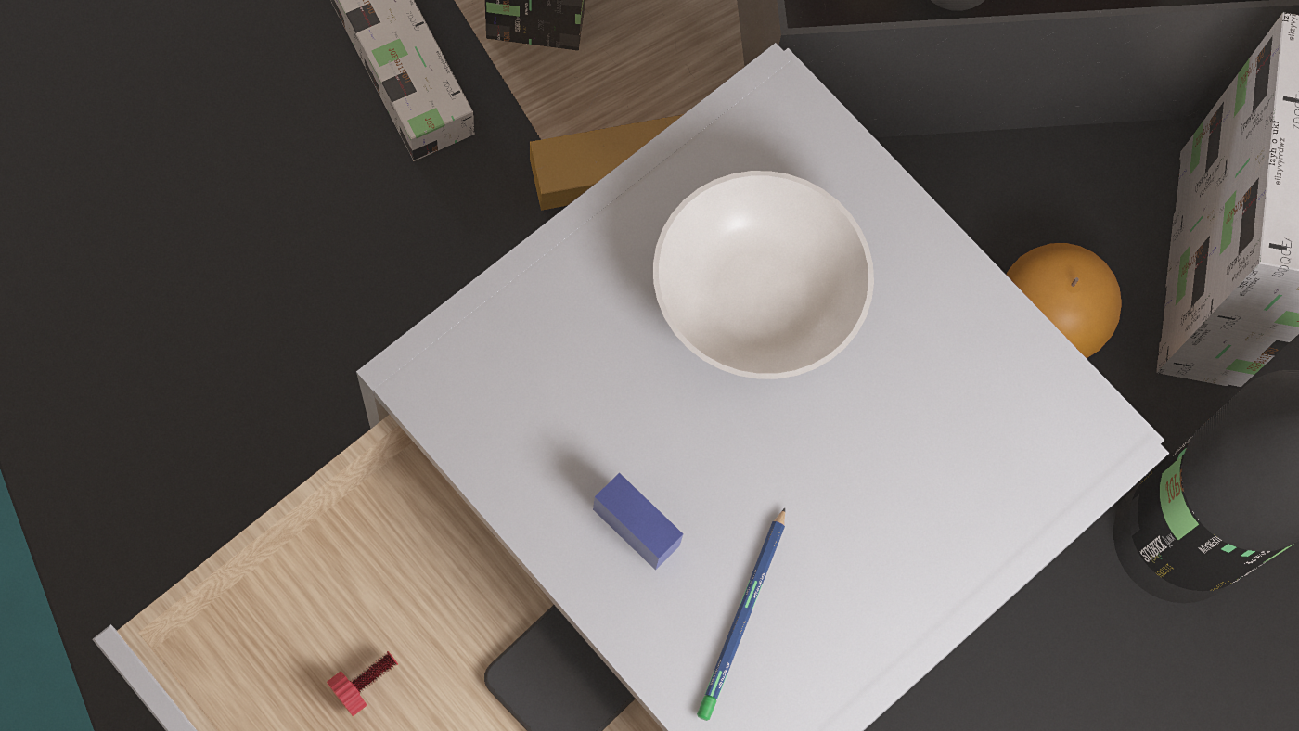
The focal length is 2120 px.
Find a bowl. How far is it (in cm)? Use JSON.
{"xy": [763, 275], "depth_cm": 117.6}
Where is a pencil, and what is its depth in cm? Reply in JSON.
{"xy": [741, 618], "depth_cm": 111.4}
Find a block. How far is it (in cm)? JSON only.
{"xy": [637, 520], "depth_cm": 110.5}
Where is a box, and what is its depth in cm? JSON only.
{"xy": [1238, 224], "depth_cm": 130.8}
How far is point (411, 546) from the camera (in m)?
1.202
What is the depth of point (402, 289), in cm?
143.7
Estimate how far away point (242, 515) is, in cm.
138.4
